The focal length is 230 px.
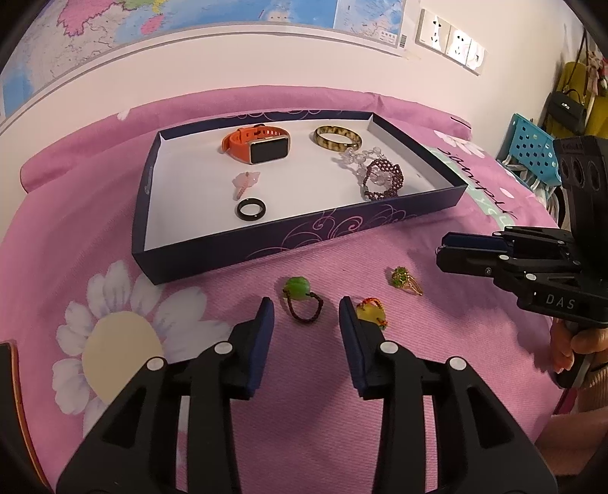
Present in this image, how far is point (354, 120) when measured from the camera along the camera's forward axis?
0.987 ft

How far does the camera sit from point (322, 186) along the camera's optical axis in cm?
20.7

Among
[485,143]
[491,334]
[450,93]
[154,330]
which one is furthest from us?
[485,143]

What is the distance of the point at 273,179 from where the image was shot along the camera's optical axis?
0.204 meters

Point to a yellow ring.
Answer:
(374, 313)

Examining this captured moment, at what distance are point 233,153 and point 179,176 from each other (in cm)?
6.0

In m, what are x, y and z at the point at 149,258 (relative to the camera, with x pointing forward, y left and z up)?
(0.107, 0.086, -0.007)

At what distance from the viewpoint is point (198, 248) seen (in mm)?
119

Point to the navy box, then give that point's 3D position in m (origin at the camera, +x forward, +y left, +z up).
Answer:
(266, 247), at (0.142, 0.025, -0.001)

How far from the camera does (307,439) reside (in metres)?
0.083

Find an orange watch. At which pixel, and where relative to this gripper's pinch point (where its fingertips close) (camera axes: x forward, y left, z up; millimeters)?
(262, 146), offset (76, 42, 129)

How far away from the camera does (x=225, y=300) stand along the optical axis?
127 millimetres

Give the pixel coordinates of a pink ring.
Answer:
(246, 180)

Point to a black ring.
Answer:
(250,209)

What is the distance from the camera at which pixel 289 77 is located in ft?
0.999

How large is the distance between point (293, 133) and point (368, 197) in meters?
0.138

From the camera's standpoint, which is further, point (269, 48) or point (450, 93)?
point (450, 93)

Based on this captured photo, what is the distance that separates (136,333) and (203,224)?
0.092 m

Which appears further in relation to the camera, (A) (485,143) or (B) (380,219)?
(A) (485,143)

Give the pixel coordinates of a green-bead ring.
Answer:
(302,300)

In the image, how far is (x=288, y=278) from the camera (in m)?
0.142

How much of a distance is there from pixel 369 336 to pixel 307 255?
0.257 feet

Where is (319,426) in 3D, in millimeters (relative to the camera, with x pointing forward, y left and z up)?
(88, -6, -88)
